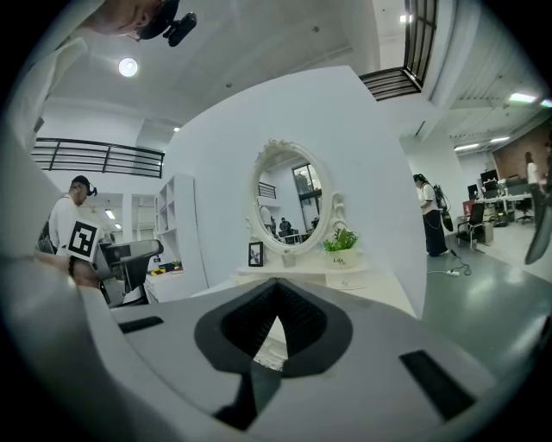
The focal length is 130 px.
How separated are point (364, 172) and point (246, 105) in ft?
3.951

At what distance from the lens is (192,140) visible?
1.640 m

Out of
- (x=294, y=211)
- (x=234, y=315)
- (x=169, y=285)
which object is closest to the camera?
(x=234, y=315)

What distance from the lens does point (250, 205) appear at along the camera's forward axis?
35.07 inches

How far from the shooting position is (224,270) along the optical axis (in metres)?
1.158

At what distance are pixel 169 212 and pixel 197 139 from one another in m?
1.096

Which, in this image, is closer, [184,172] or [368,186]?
[368,186]

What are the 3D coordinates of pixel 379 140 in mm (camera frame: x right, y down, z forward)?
(518, -396, 512)

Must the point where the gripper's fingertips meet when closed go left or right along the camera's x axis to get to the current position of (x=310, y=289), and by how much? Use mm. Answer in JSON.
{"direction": "right", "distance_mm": 29}

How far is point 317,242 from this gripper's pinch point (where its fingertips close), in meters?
0.589

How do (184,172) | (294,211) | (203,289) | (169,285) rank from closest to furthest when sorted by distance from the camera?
(294,211) < (169,285) < (203,289) < (184,172)

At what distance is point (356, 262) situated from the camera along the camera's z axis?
0.466 metres

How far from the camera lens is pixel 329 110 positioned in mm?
628

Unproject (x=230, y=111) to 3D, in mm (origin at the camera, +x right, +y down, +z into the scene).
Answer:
(-511, -1138, 1134)

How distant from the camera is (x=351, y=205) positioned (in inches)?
23.06

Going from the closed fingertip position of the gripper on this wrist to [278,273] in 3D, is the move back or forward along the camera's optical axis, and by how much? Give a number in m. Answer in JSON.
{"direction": "forward", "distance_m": 0.530}

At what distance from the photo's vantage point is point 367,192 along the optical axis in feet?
1.801

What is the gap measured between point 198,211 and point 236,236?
0.755 metres

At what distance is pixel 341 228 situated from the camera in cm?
59.3

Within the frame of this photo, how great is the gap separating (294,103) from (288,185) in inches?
23.97

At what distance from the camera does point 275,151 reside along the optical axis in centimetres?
78.3

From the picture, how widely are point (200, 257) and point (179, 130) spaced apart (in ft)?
9.060

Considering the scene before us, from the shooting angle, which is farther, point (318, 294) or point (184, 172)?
point (184, 172)

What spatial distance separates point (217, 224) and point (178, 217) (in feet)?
1.843

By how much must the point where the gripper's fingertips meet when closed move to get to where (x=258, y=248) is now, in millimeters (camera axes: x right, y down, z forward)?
(-121, 146, 714)

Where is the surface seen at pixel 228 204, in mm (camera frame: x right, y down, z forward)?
(-443, -117, 1108)
